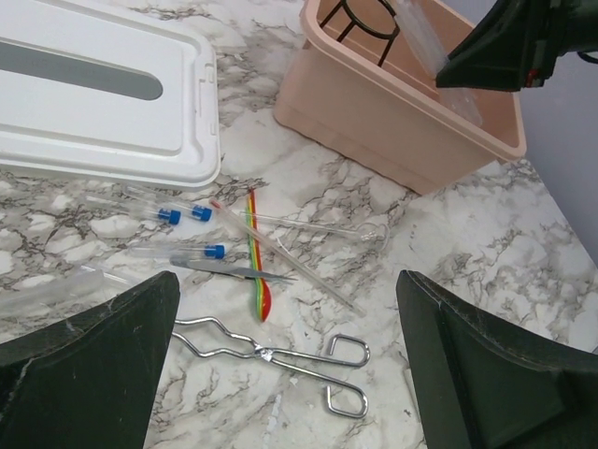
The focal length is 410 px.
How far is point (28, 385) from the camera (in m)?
0.066
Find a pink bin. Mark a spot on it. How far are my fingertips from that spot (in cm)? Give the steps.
Where the fingertips would meet: at (289, 280), depth ≈ 14.9 cm
Pink bin: at (367, 108), depth ≈ 42.9 cm
Forward = object depth - fingertip depth = 42.9 - 14.9 = 28.0 cm
Right of the fingertips ≈ 6.9 cm
Down from the fingertips ≈ -14.7 cm
Distance = √(forward² + right² + down²) = √(28.0² + 6.9² + (-14.7)²) = 32.4 cm
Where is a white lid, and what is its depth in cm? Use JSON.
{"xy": [64, 86], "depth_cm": 37.5}
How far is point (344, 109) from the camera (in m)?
0.439
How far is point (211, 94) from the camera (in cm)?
45.4
